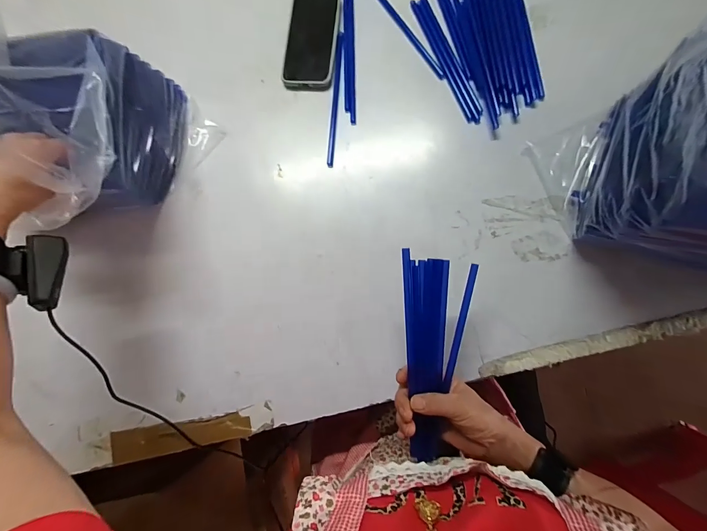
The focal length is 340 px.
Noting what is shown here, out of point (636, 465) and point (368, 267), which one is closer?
point (368, 267)

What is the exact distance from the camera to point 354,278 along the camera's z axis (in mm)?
468

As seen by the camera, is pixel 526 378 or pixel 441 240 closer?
pixel 441 240

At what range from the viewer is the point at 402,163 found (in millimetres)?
490

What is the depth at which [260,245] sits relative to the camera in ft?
1.643

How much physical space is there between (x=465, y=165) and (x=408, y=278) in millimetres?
224

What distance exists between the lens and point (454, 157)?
0.480 m

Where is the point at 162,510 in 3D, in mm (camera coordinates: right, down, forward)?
(-300, 387, 529)

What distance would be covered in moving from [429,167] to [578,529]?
418 mm

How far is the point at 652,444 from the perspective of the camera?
0.963 m

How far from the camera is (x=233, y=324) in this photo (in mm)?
489

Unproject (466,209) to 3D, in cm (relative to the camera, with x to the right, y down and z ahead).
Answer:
(15.9, -7.8, 46.9)

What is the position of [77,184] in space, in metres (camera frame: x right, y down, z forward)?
(-0.301, -0.088, 0.377)

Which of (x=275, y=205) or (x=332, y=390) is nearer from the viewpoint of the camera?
(x=332, y=390)

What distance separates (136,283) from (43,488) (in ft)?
1.009

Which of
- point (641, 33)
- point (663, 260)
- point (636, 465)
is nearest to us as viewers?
point (663, 260)

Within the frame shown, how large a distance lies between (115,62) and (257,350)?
41.4 centimetres

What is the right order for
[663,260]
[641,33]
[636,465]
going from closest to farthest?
[663,260] < [641,33] < [636,465]

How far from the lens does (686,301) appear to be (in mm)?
414

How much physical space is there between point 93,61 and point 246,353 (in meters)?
0.405

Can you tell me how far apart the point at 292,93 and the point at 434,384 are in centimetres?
46.6

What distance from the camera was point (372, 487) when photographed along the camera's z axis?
0.281m

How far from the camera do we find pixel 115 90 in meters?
0.426
